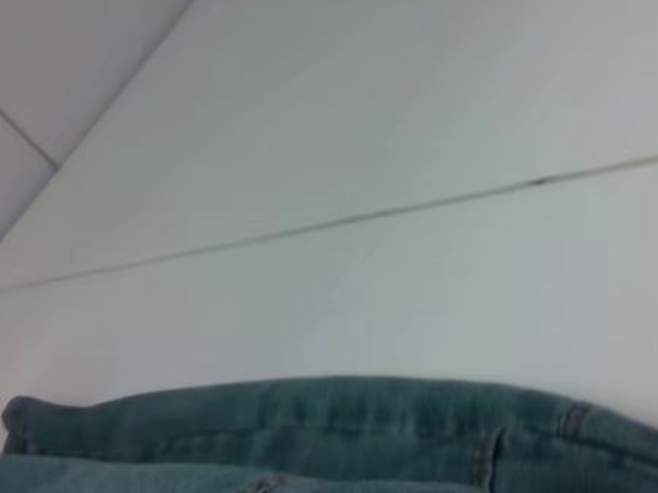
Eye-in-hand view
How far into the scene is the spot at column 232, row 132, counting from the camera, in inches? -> 31.5 inches
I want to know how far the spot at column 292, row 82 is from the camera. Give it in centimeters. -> 79.5 centimeters
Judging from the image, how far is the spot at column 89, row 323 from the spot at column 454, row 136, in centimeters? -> 32.6 centimeters
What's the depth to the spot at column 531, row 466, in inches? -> 13.2 inches
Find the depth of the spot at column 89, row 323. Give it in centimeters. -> 69.4 centimeters
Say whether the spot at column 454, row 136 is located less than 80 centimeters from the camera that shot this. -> yes
